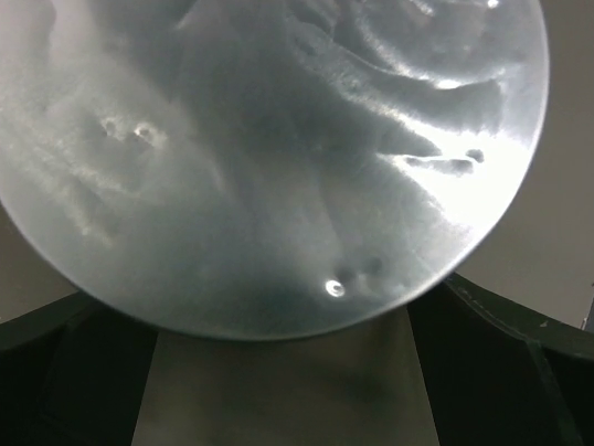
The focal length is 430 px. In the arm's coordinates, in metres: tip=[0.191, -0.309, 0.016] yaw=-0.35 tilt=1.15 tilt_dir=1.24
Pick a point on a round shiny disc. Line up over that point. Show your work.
Round shiny disc: at (254, 140)
Going straight down, the gripper lands at: (283, 263)
Gap right in the picture: about 0.001 m
Gap up in the picture: about 0.007 m
Picture right, in the arm's axes = (cos(yaw), sin(yaw)) = (cos(-0.35), sin(-0.35)) = (0.939, -0.343)
Picture up, in the arm's axes = (-sin(yaw), cos(yaw)) = (0.343, 0.939)
Move = gap right * picture right + gap up * picture up = 0.001 * (0.939, -0.343) + 0.007 * (0.343, 0.939) = (0.003, 0.006) m
Goal = tip + move = (0.191, -0.309) + (0.003, 0.006) = (0.194, -0.303) m
Distance to move = sqrt(0.003^2 + 0.006^2) = 0.007 m
Lined up to begin with (within 0.02 m)? 0.007 < 0.02, so yes
